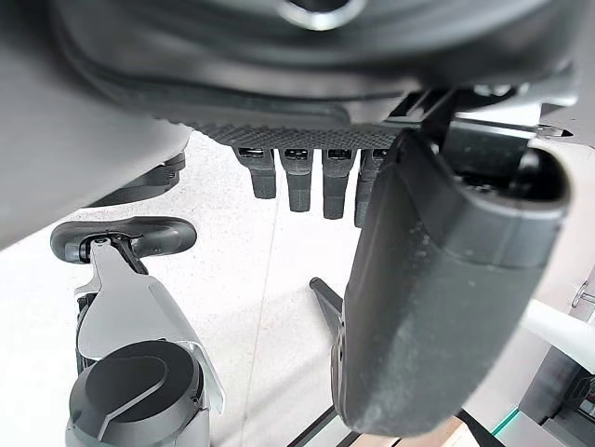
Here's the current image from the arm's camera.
Prompt: Let me know the depth of pixel (119, 419).
Response: 20.1 cm.

Prompt: So how far away from us is pixel (253, 212) in this picture?
Response: 58.5 cm.

Prompt: Estimate, in the real 3D scene, the distance from pixel (242, 291) to pixel (119, 419).
Response: 43.8 cm.

Prompt: Compute the depth of pixel (247, 370) in camera coordinates.
Response: 72.6 cm.

Prompt: 32 cm — is pixel (242, 291) closer than that to the camera? Return a boolean.
Response: False

Prompt: Is it pixel (266, 286) or pixel (391, 195) that's farther from the camera?
Response: Pixel (266, 286).

Prompt: Is the gap between the camera and pixel (421, 355) smaller than 3 cm? Return a boolean.
Response: False

Prompt: What is the true 3D distance from pixel (266, 286) to pixel (421, 355)?
Response: 62.7 cm.

